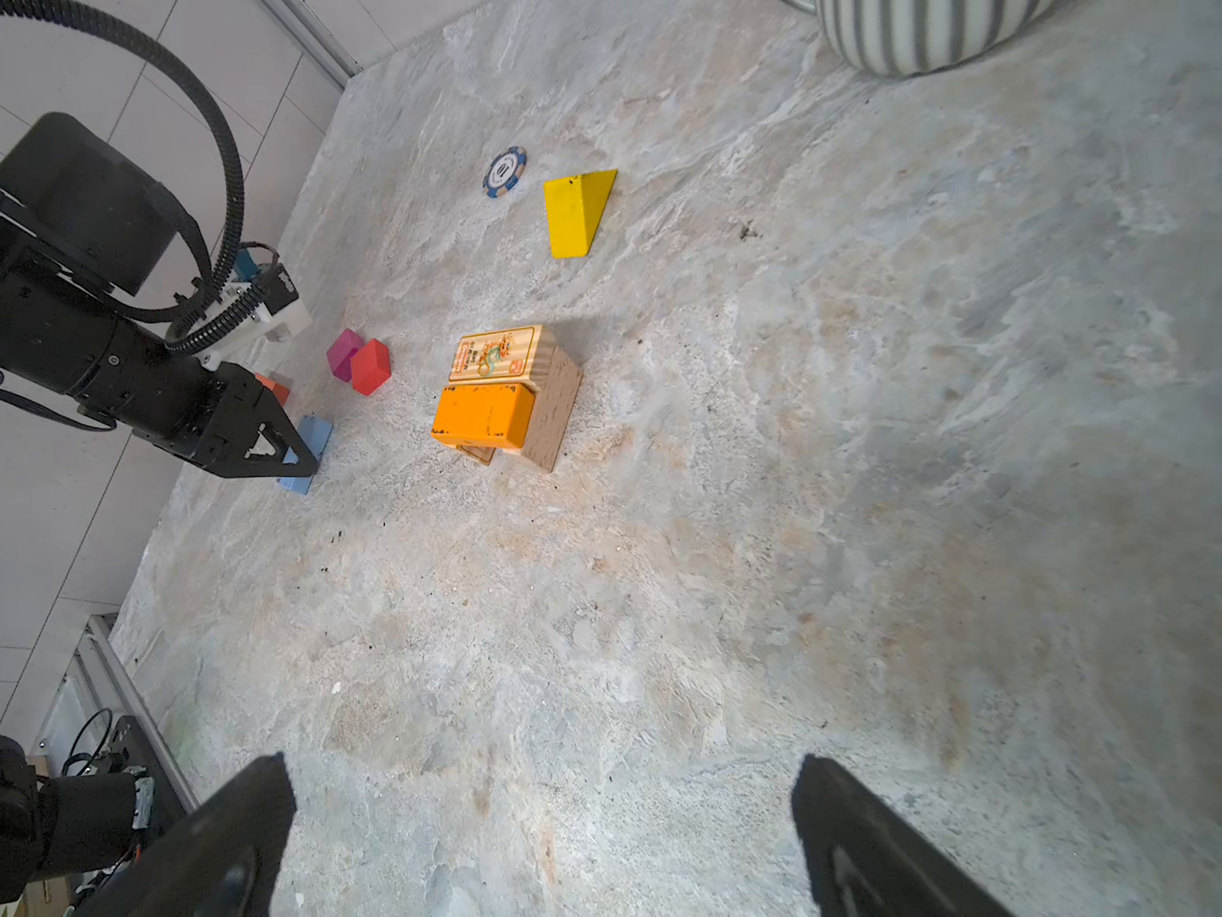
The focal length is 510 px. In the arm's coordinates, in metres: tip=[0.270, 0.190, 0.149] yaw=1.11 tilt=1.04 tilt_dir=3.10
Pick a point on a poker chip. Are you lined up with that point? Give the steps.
Poker chip: pixel (507, 166)
Going straight down, the gripper lands at: (734, 767)
Gap right in the picture ≈ -0.104 m
Gap up in the picture ≈ 0.386 m
Picture right, in the arm's axes = (cos(yaw), sin(yaw)) = (cos(1.11), sin(1.11)) = (0.445, 0.896)
Picture up, in the arm's axes = (-sin(yaw), cos(yaw)) = (-0.896, 0.445)
Move = gap right · picture right + gap up · picture up = -0.104 · (0.445, 0.896) + 0.386 · (-0.896, 0.445) = (-0.392, 0.079) m
Goal = tip + move = (0.270, 0.190) + (-0.392, 0.079) = (-0.122, 0.269) m
Length of the move = √((-0.392)² + 0.079²) = 0.400 m
Lined up (within 0.02 m)? 0.400 ≥ 0.02, so no
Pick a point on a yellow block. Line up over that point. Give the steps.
Yellow block: pixel (573, 196)
Going straight down, the gripper lands at: (734, 767)
Gap right in the picture ≈ -0.039 m
Gap up in the picture ≈ 0.289 m
Picture right, in the arm's axes = (cos(yaw), sin(yaw)) = (cos(1.11), sin(1.11)) = (0.445, 0.896)
Picture up, in the arm's axes = (-sin(yaw), cos(yaw)) = (-0.896, 0.445)
Move = gap right · picture right + gap up · picture up = -0.039 · (0.445, 0.896) + 0.289 · (-0.896, 0.445) = (-0.276, 0.094) m
Goal = tip + move = (0.270, 0.190) + (-0.276, 0.094) = (-0.006, 0.284) m
Length of the move = √((-0.276)² + 0.094²) = 0.292 m
Already lined up (within 0.02 m)? 0.292 ≥ 0.02, so no
